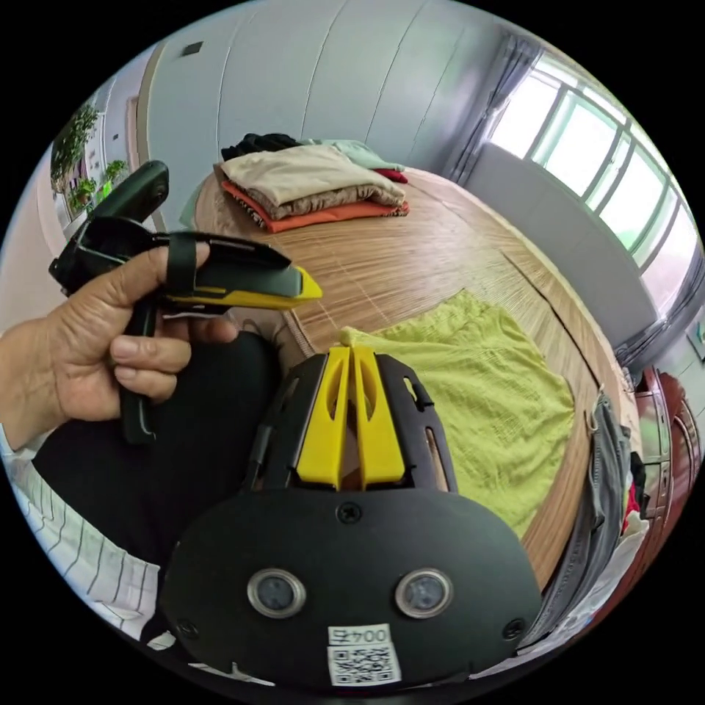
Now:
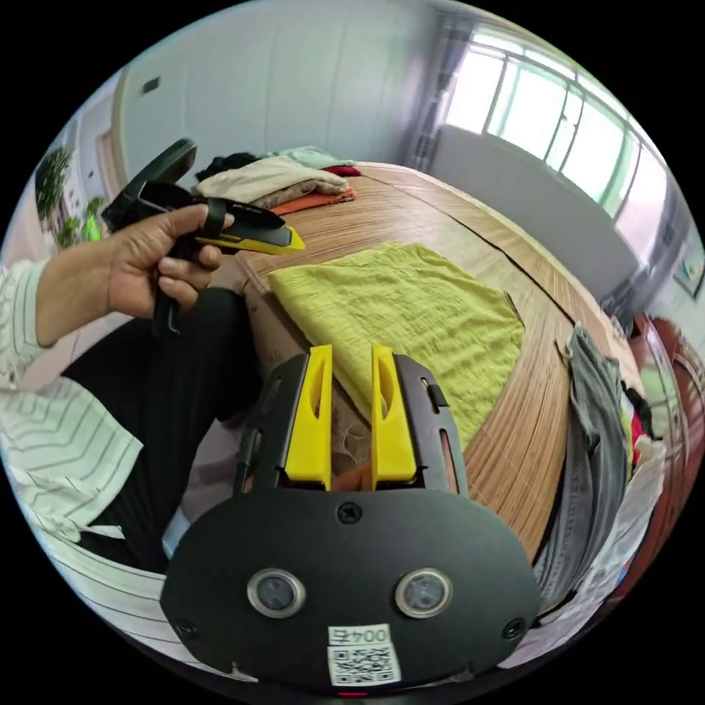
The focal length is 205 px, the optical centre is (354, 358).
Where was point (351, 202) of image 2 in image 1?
[405, 218]
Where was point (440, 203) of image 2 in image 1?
[488, 231]
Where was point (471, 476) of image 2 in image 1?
hidden
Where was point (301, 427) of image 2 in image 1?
moved
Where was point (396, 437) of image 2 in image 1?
moved
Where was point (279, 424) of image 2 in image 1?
on the gripper
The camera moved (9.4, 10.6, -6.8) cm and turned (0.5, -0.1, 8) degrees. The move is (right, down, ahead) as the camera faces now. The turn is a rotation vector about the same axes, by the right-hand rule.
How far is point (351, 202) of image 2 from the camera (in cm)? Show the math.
Same point in image 1: (405, 218)
Lens distortion: too large to triangulate
Depth ≈ 54.6 cm
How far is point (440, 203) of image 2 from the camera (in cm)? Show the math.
Same point in image 1: (488, 231)
Lens distortion: too large to triangulate
Depth ≈ 75.2 cm
